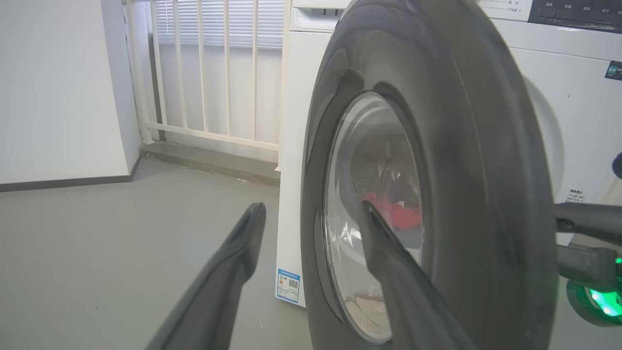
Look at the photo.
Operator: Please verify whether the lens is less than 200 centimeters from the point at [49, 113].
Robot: yes
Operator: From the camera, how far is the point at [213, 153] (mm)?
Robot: 1737 millimeters
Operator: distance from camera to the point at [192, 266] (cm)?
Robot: 83.5 centimeters
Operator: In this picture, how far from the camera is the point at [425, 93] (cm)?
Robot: 12.9 centimeters
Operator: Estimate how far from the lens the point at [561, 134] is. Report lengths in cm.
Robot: 37.3 centimeters
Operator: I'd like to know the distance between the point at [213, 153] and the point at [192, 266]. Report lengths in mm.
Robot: 1089 millimeters
